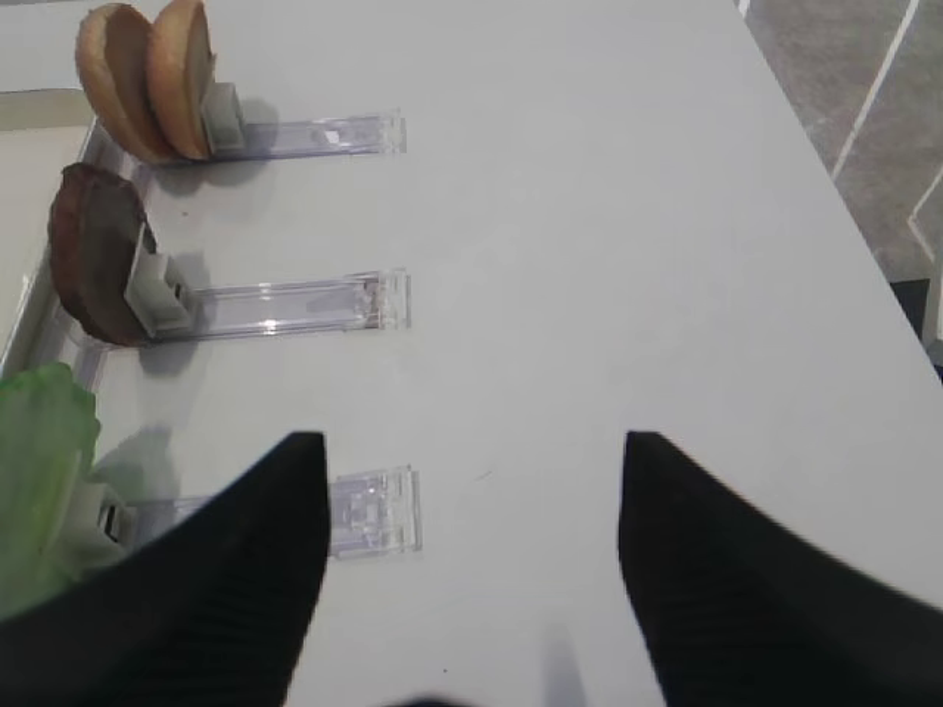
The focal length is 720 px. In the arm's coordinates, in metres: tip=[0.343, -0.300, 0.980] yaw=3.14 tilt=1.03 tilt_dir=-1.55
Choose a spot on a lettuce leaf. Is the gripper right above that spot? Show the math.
Lettuce leaf: pixel (37, 472)
Where the gripper would land: (491, 698)
Offset right in the picture ≈ -0.153 m
Offset up in the picture ≈ 0.058 m
Picture right, in the arm's axes = (cos(yaw), sin(yaw)) = (cos(3.14), sin(3.14)) = (-1.000, 0.002)
Picture up, in the arm's axes = (-sin(yaw), cos(yaw)) = (-0.002, -1.000)
Move = offset right × picture right + offset up × picture up = -0.153 × (-1.000, 0.002) + 0.058 × (-0.002, -1.000) = (0.153, -0.058) m
New position = tip + move = (0.343, -0.300) + (0.153, -0.058) = (0.496, -0.358) m
Length of the move = √(0.153² + (-0.058)²) = 0.164 m
Lined up (within 0.02 m)? 0.164 ≥ 0.02, so no
